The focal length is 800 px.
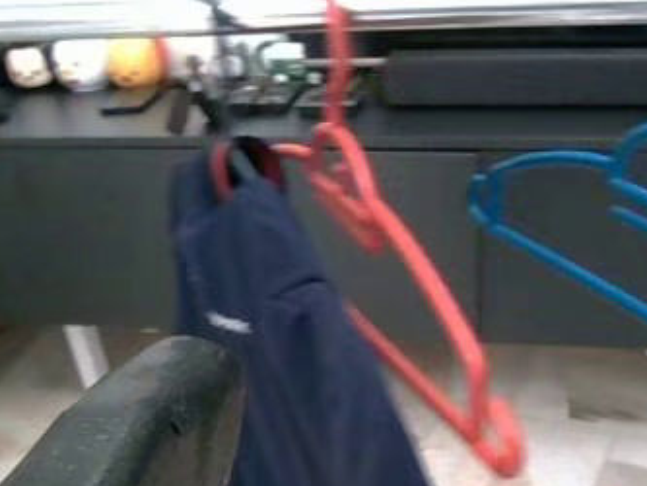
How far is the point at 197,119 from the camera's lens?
1222mm

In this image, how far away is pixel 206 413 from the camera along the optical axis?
0.086m

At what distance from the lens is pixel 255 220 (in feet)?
1.319

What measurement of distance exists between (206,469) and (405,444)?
0.262 metres

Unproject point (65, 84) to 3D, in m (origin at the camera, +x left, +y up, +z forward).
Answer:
(0.435, 0.267, 1.472)

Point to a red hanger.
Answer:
(399, 238)

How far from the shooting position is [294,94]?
1.265m

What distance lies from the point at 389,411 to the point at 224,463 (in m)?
0.248

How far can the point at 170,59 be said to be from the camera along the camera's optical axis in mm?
1467

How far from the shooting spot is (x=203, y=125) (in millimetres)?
1199

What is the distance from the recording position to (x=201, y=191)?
17.24 inches

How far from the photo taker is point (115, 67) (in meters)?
1.451

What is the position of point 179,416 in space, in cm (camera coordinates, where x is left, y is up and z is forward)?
(1.4, -1.7, 8.0)
